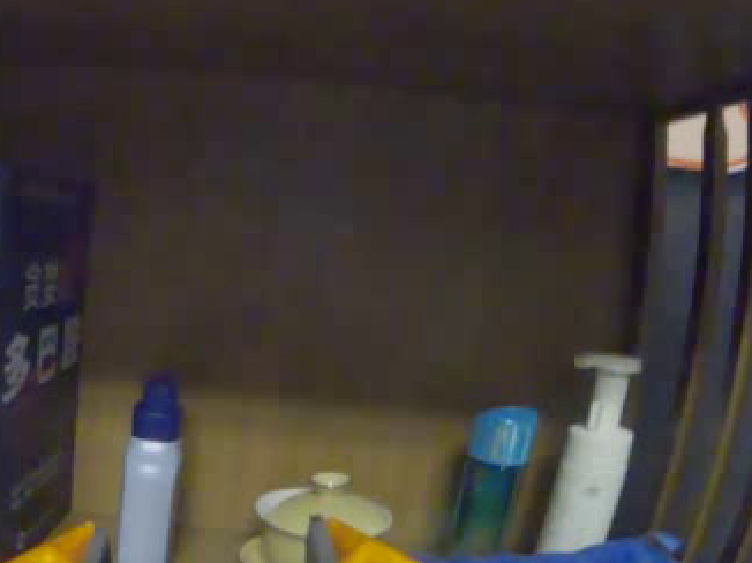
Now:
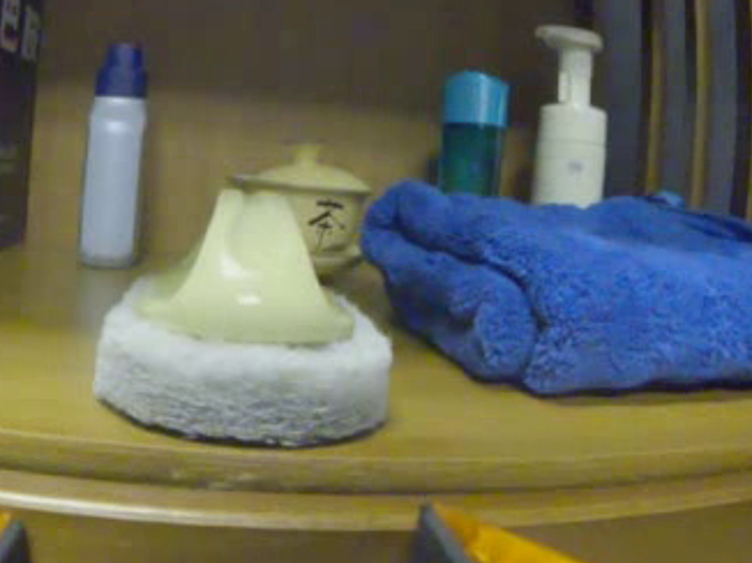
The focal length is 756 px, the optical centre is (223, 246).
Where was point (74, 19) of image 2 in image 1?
[116, 312]
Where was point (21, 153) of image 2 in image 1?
[64, 463]
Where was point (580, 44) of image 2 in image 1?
[617, 373]
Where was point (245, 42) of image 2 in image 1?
[287, 340]
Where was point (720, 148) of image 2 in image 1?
[732, 499]
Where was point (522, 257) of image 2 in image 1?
out of view
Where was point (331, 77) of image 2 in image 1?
[370, 375]
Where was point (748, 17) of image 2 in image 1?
out of view
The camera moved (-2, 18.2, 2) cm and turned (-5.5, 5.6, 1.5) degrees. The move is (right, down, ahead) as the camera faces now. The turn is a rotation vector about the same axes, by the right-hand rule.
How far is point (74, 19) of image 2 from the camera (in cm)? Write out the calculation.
Same point in image 1: (116, 312)
Lens distortion: too large to triangulate
Depth ≈ 49.3 cm
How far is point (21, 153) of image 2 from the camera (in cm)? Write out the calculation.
Same point in image 1: (64, 463)
Lens distortion: too large to triangulate
Depth ≈ 47.8 cm
